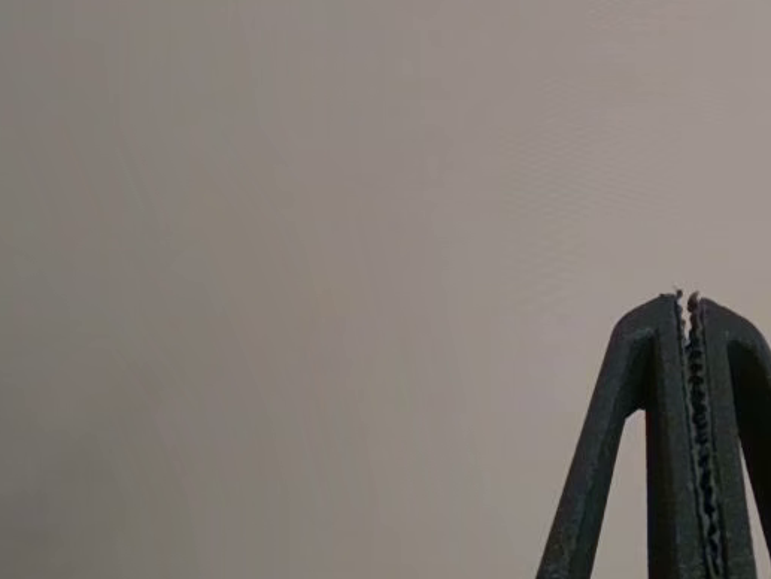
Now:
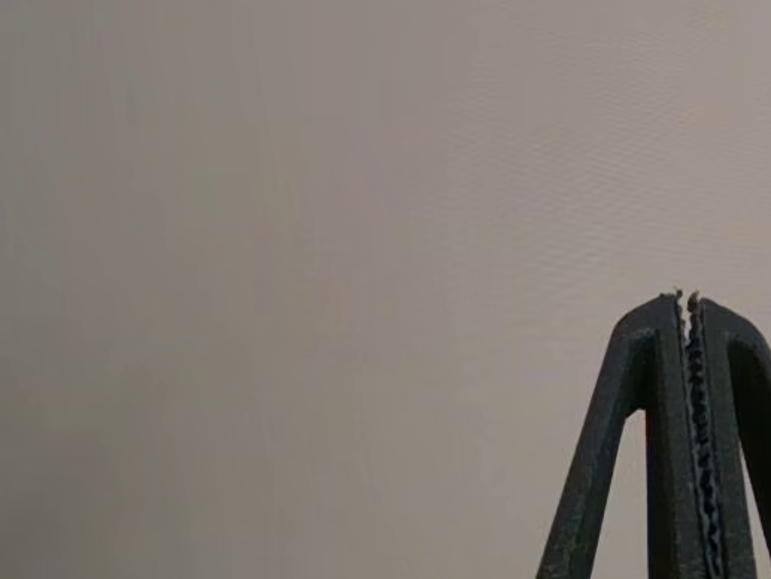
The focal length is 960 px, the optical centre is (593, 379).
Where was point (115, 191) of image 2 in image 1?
[111, 192]
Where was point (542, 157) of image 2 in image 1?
[538, 158]
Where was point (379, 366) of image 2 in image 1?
[376, 367]
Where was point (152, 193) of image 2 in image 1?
[148, 194]
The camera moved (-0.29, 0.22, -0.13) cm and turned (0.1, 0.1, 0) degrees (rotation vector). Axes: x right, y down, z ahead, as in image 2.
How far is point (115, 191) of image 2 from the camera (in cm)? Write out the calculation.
Same point in image 1: (111, 192)
Lens distortion: small
With the camera's turn undone = (111, 192) rotated by (-0.1, -0.1, 0) degrees = (109, 194)
Disparity in x = 109 - 115 = -6 px, too small to triangulate
Estimated depth ≈ 55.0 cm
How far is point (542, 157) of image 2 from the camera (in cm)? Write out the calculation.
Same point in image 1: (538, 158)
Lens distortion: small
With the camera's turn undone = (538, 158) rotated by (-0.1, -0.1, 0) degrees = (536, 160)
Disparity in x = 536 - 542 = -6 px, too small to triangulate
Estimated depth ≈ 52.0 cm
